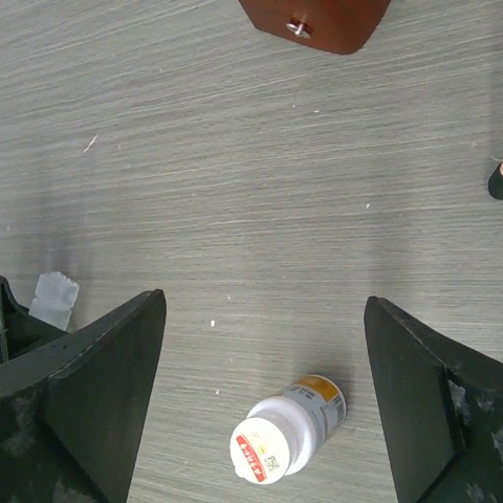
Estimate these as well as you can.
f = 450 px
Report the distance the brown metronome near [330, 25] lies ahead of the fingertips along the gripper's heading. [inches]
10.1
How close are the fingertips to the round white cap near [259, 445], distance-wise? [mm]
158
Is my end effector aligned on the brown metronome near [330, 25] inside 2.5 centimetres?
Nope.
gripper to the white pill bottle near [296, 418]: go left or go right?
right
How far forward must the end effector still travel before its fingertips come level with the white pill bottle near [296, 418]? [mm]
18
